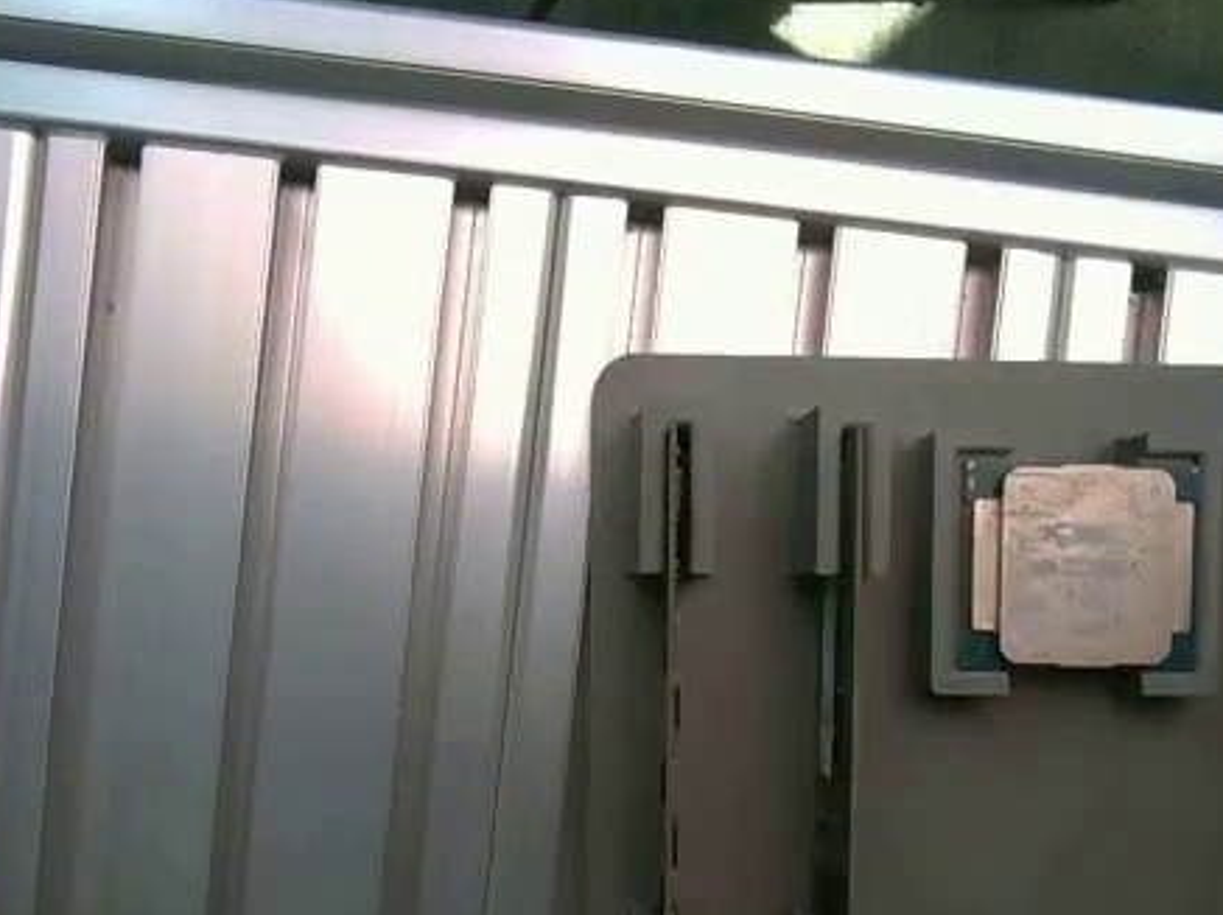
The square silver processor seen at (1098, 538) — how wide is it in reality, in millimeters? 43 millimeters
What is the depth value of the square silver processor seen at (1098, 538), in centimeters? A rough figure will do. 24 centimeters
